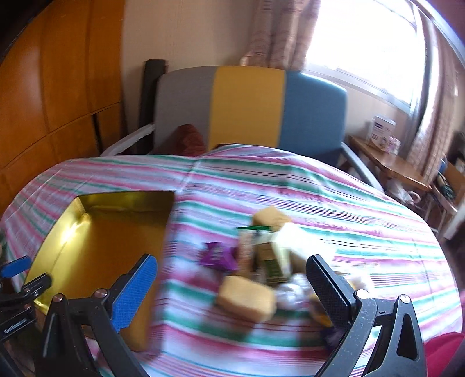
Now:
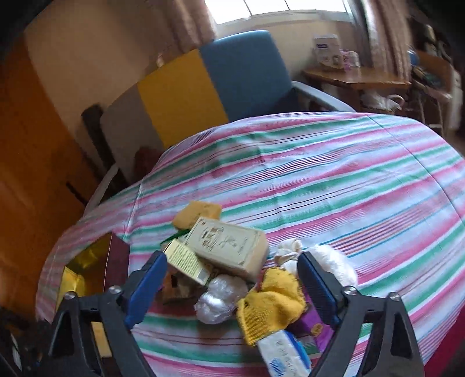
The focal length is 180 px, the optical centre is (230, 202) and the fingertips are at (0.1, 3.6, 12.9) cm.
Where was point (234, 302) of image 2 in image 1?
[309, 295]
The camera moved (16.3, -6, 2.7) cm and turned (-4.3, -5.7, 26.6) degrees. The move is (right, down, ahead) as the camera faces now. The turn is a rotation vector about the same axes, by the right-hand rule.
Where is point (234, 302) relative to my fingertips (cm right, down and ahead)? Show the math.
Same point in image 1: (309, 295)
Lens distortion: too large to triangulate
Depth: about 17.1 cm
Right of the camera: about 0.4 cm
Down from the camera: about 10.7 cm
Offset = (right, down, depth) - fingertips = (0.4, 10.7, 17.1) - (0.1, 3.6, 12.9) = (0.3, 7.1, 4.2) cm
If I closed now, would that point be between the fingertips? no
